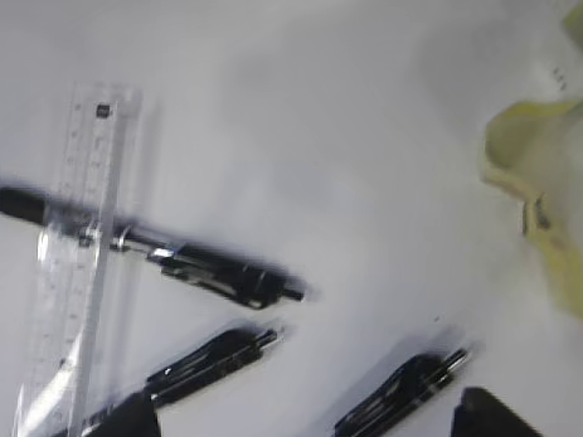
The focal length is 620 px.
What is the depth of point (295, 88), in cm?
24.1
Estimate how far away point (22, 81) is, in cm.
26.1
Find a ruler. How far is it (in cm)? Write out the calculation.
Pixel: (50, 403)
Edges: (36, 281), (102, 292)
Apparent span = √((102 − 36)² + (292 − 281)²) = 67 px
Actual span ≈ 3.0 cm
Distance from the camera = focal length × actual span / apparent span = 620 × 3.0 / 67 = 27.8 cm
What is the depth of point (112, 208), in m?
0.257
